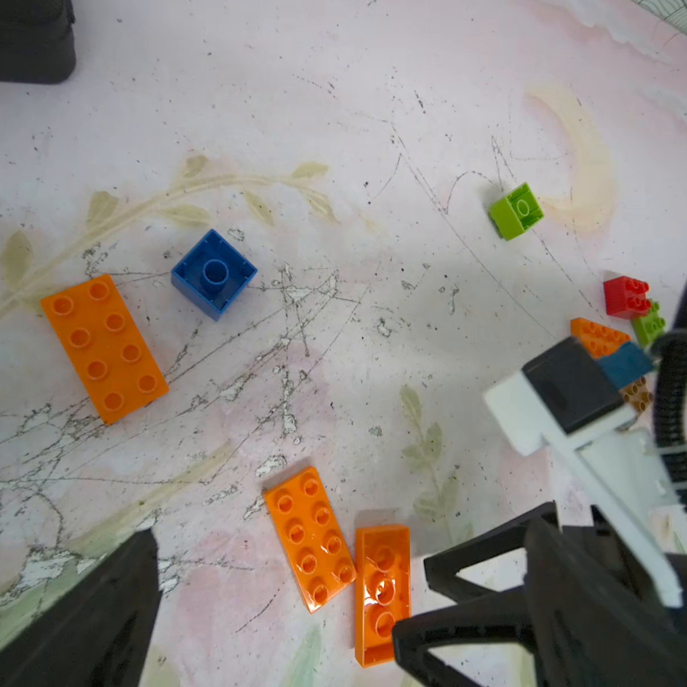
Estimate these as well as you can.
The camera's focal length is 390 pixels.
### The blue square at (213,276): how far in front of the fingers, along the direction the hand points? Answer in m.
0.139 m.

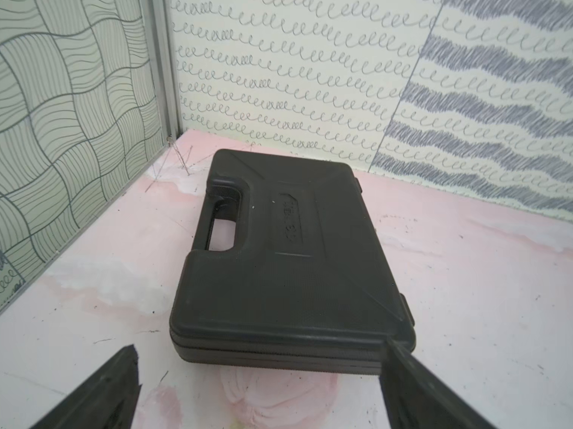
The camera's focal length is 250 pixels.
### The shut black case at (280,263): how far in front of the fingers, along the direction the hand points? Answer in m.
0.113 m.

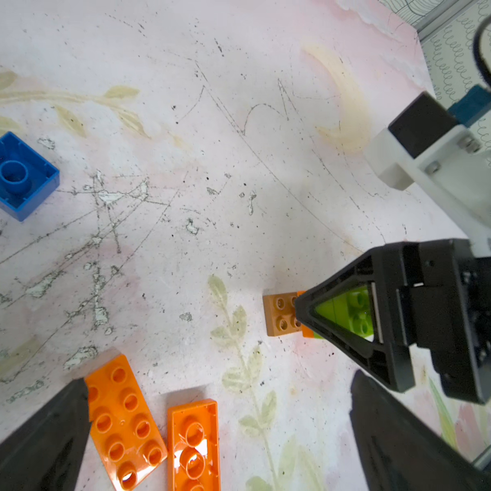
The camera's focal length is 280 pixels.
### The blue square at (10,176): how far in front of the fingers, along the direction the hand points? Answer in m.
0.092 m.

